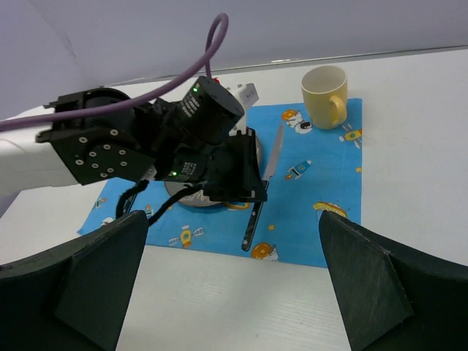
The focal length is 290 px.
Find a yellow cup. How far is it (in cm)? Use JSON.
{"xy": [324, 85], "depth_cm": 53.6}
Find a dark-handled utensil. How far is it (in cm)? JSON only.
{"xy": [270, 170], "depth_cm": 47.6}
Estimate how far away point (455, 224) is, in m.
0.394
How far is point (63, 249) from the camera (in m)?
0.091
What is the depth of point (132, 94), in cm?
89.2
